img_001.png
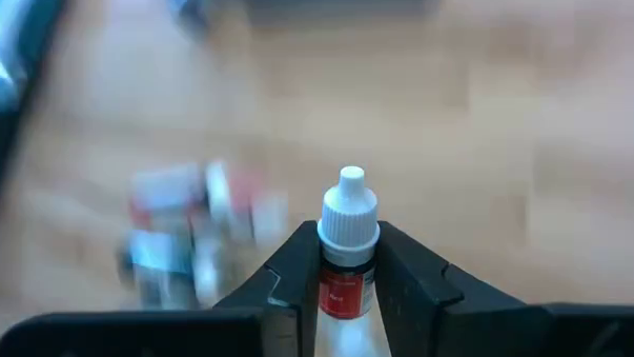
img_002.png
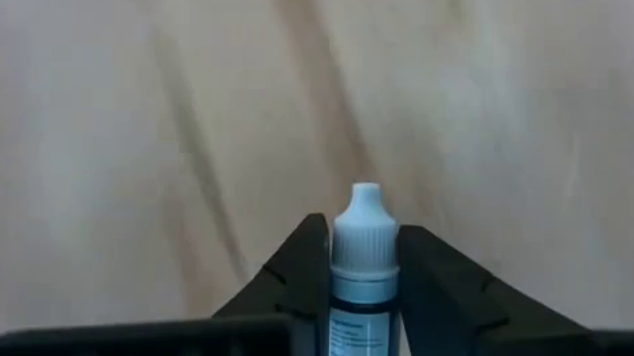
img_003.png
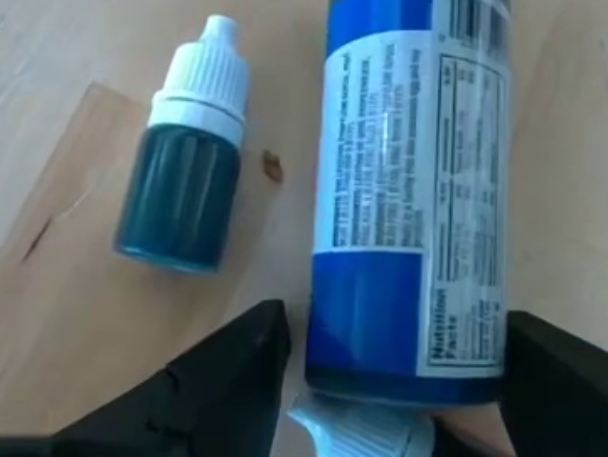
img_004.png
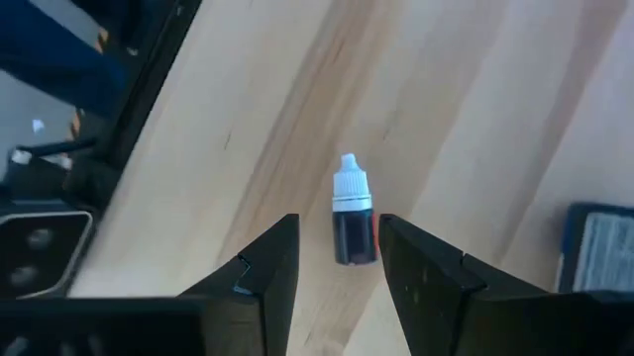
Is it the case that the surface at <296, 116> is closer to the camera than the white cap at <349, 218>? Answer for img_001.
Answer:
No
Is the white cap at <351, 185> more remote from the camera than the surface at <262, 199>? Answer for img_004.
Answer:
No
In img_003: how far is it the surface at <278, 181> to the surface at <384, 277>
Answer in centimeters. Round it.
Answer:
4
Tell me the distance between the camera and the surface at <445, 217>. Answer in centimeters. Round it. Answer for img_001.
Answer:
22
